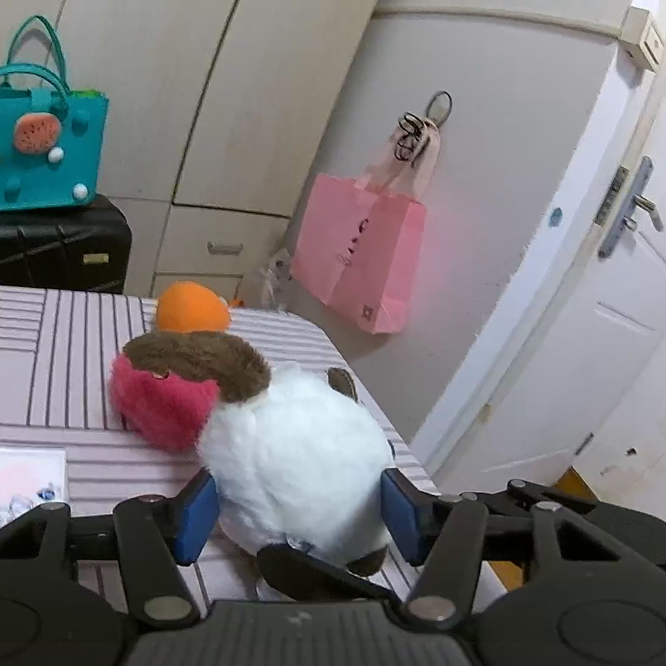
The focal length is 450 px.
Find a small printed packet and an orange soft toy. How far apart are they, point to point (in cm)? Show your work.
Small printed packet: pixel (11, 489), depth: about 14.0 cm
Orange soft toy: pixel (191, 309), depth: about 27.7 cm
Gap across the image: about 9.3 cm
Depth gap = 27.7 - 14.0 = 13.7 cm
Straight-line distance = sqrt(gap across the image^2 + depth gap^2) = sqrt(9.3^2 + 13.7^2) = 16.6 cm
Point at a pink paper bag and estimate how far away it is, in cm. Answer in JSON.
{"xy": [358, 253], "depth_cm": 86.8}
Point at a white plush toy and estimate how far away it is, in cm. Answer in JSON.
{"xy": [293, 445], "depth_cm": 14.2}
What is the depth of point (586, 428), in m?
1.247
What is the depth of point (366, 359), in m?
0.963
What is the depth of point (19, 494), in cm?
14.0
